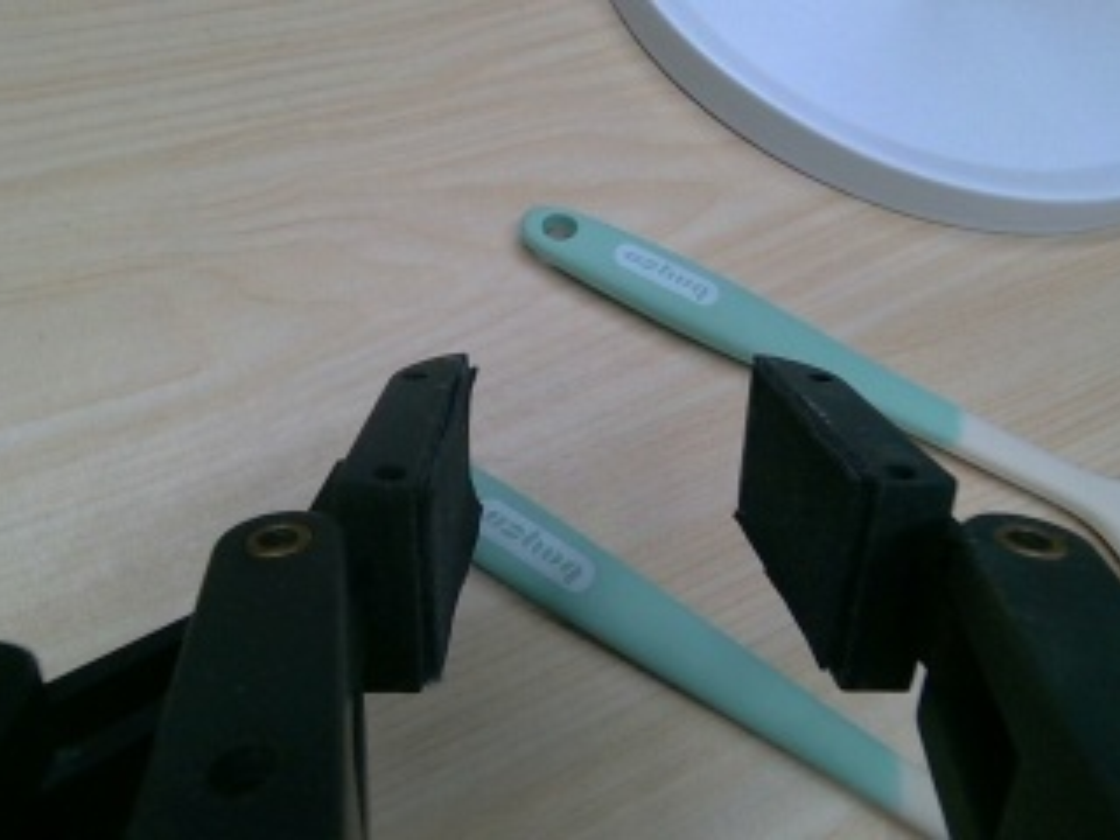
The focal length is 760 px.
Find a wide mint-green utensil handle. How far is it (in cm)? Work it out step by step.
Location: (656, 281)
Edges: (526, 216), (958, 432)
Size in pixels = sqrt((958 - 526)^2 + (432 - 216)^2) = 483 px
Real size ≈ 10.6 cm
Distance = focal length * real size / size in pixels = 760 * 10.6 / 483 = 16.7 cm
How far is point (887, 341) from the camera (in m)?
0.179
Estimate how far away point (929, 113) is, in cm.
20.2
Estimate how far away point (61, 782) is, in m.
0.061
